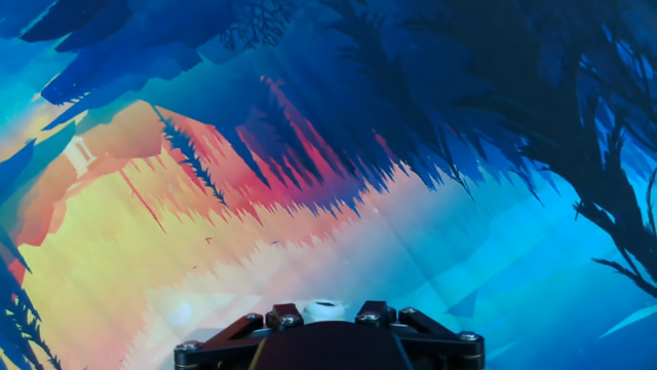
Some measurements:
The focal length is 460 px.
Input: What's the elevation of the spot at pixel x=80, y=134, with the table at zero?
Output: Approx. 0 millimetres
